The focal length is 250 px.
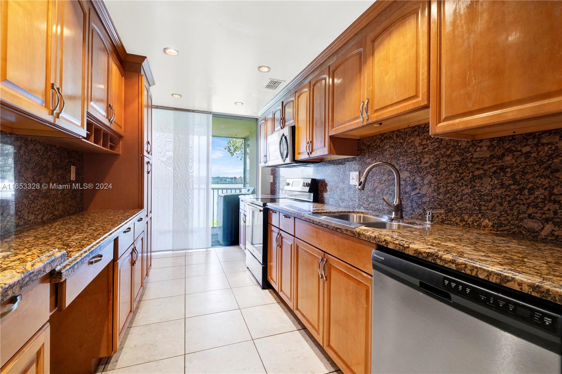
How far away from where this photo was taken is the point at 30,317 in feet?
2.41

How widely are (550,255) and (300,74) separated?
7.79 ft

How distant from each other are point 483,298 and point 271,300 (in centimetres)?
197

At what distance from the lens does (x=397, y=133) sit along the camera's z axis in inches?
72.9

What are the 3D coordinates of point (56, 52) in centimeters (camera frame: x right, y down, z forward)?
(-106, -63, 115)

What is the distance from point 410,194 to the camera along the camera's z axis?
173 centimetres

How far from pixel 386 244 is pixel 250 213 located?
219cm

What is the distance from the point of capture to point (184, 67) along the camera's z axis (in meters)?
2.49

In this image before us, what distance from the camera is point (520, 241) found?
3.49 ft

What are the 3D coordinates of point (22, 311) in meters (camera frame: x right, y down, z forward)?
(-0.73, 0.35, 0.70)

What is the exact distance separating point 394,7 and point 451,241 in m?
1.39

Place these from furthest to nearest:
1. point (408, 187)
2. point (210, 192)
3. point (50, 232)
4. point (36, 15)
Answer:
point (210, 192), point (408, 187), point (50, 232), point (36, 15)

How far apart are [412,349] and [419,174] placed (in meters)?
1.08

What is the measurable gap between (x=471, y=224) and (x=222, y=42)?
2201mm

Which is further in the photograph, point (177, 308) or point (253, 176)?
point (253, 176)

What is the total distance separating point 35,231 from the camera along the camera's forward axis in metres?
1.33

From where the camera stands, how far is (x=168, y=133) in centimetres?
388

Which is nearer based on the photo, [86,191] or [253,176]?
[86,191]

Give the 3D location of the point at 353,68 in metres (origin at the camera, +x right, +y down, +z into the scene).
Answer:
(0.54, -0.89, 1.84)

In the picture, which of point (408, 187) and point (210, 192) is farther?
point (210, 192)

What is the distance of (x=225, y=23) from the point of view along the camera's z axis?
1.80 meters

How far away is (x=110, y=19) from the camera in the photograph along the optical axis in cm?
177

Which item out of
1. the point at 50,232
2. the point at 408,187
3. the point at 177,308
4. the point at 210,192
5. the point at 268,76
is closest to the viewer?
the point at 50,232
